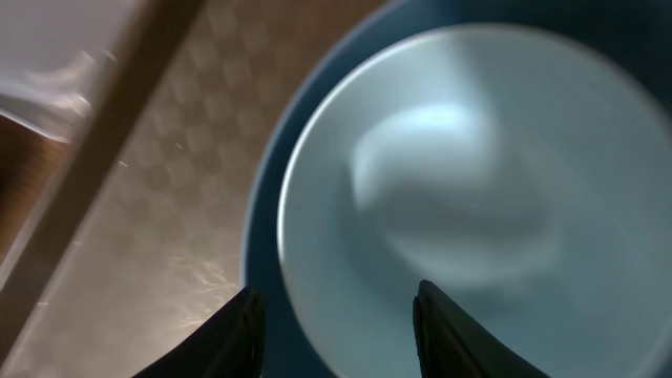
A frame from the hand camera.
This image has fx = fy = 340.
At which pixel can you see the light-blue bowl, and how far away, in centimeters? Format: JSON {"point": [461, 180], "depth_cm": 14.5}
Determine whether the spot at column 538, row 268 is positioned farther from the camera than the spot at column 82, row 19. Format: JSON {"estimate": false}
